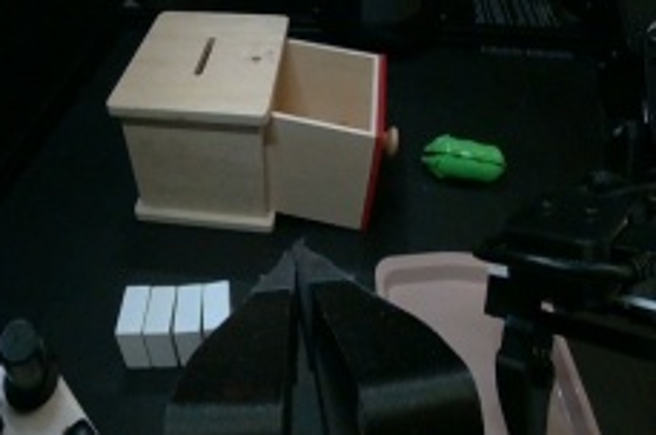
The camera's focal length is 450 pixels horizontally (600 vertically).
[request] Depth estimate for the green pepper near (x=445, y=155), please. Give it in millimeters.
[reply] Somewhere near 518 mm.
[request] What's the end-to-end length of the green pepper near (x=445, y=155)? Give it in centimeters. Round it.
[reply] 9 cm end to end.
